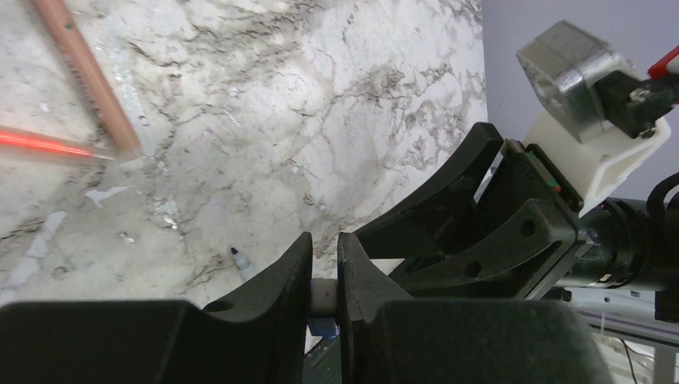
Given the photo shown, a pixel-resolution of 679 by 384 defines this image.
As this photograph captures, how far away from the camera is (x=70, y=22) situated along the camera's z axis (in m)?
0.15

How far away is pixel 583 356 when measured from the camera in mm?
31

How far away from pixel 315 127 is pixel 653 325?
2.344 feet

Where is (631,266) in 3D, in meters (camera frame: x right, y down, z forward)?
(0.158, 0.038, 0.188)

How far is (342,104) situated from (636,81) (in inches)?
8.54

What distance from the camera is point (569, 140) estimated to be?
162 millimetres

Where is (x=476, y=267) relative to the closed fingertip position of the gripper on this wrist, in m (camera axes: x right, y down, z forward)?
(0.072, 0.016, 0.019)

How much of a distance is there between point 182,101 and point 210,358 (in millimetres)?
192

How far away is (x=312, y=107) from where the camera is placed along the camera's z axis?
28.2cm

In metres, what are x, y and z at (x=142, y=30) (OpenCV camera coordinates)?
(-0.105, -0.087, 0.181)

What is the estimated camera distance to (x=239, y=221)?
23.3 cm

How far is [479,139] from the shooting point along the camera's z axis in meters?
0.20

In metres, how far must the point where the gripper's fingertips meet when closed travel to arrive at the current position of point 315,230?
0.14

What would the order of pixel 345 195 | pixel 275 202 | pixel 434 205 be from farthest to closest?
1. pixel 345 195
2. pixel 275 202
3. pixel 434 205

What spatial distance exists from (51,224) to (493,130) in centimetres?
22.7

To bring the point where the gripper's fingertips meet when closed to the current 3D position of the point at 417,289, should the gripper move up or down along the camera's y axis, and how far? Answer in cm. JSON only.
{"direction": "down", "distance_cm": 3.0}

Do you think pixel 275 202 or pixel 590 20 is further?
pixel 590 20

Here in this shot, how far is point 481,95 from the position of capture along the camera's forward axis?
600 millimetres

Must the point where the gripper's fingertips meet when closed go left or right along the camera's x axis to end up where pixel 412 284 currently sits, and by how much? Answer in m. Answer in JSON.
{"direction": "right", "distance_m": 0.044}

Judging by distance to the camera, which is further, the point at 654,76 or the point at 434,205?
the point at 434,205

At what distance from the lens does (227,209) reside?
0.743 ft

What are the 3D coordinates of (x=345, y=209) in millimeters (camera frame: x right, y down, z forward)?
(3, 12, 323)

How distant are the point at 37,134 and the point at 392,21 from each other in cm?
33.0

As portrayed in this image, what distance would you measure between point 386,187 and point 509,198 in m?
0.19

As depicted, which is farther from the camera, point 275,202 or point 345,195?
point 345,195

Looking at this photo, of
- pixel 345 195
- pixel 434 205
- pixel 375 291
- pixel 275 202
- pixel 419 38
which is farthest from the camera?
pixel 419 38

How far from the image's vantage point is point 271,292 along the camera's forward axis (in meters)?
0.08
